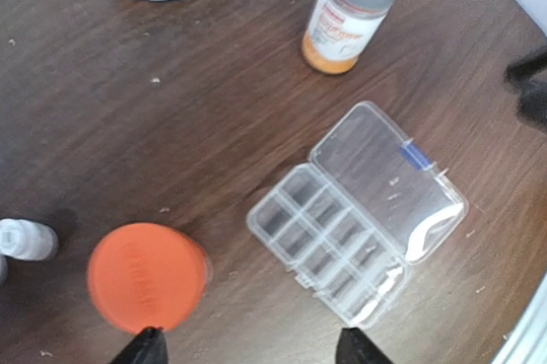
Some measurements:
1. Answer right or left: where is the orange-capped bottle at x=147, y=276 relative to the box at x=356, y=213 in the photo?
Left.
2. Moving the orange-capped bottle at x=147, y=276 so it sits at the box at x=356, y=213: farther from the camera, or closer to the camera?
Farther.
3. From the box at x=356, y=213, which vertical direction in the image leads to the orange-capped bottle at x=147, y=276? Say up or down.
Down.
